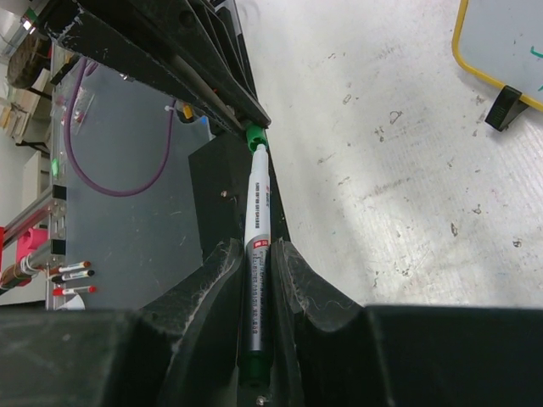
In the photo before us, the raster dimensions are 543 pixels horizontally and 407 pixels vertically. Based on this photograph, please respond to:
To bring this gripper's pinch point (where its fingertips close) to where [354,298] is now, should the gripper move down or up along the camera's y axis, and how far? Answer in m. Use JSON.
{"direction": "down", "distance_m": 0.071}

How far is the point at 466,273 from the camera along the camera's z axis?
296 millimetres

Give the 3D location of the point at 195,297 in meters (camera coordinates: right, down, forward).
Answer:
(-0.018, 0.022, 0.085)

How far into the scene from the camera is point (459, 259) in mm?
301

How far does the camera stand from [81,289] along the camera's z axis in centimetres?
63.1

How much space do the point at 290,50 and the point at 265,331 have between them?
42.1 centimetres

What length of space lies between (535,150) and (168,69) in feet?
0.901

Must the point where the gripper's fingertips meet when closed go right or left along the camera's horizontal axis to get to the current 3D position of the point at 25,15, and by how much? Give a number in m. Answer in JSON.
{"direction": "left", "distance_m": 0.103}

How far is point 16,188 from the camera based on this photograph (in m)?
2.223

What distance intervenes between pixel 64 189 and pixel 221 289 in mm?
808

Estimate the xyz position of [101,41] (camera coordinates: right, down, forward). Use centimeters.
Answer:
(-8.0, -7.6, 17.0)

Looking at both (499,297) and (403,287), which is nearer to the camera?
(499,297)

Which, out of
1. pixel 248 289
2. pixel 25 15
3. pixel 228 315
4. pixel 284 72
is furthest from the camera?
pixel 284 72

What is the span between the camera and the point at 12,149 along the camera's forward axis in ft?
7.431

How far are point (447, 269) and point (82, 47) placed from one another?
29.8cm

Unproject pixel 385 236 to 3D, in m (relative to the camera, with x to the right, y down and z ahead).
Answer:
(0.105, 0.031, 0.341)

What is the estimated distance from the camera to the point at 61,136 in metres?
0.830

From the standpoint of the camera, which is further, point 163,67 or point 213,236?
point 213,236

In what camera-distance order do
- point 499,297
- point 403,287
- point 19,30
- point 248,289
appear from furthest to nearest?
1. point 19,30
2. point 403,287
3. point 499,297
4. point 248,289

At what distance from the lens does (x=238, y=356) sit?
0.106 m

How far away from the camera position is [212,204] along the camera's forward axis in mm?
487

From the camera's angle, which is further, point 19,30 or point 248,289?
point 19,30

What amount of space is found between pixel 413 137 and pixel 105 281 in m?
0.525

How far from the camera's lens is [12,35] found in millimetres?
1156

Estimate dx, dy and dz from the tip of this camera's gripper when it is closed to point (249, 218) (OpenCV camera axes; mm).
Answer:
(-3, -12, 6)

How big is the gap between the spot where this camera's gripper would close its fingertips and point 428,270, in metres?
0.218
